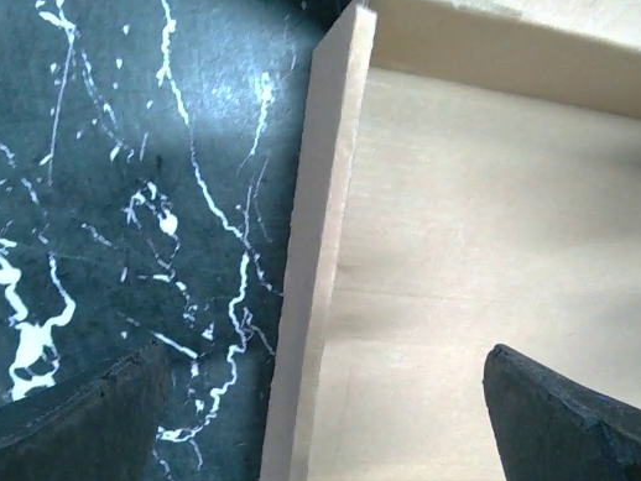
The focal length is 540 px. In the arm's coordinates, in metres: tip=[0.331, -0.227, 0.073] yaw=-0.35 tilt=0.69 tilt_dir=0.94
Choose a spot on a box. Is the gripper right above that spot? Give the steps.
Box: pixel (572, 197)
Where the gripper would land: (295, 311)
Error right in the image ≈ 0.112 m
Error up in the image ≈ 0.041 m
Image right, in the arm's axes = (cos(yaw), sin(yaw)) = (cos(-0.35), sin(-0.35)) = (0.939, -0.343)
Image up, in the arm's axes = (-sin(yaw), cos(yaw)) = (0.343, 0.939)
Move = error right × image right + error up × image up = 0.112 × (0.939, -0.343) + 0.041 × (0.343, 0.939) = (0.119, 0.000) m
New position = tip + move = (0.331, -0.227) + (0.119, 0.000) = (0.450, -0.227) m
Length of the move = √(0.119² + 0.000²) = 0.119 m
Lined up (within 0.02 m)? 0.119 ≥ 0.02, so no
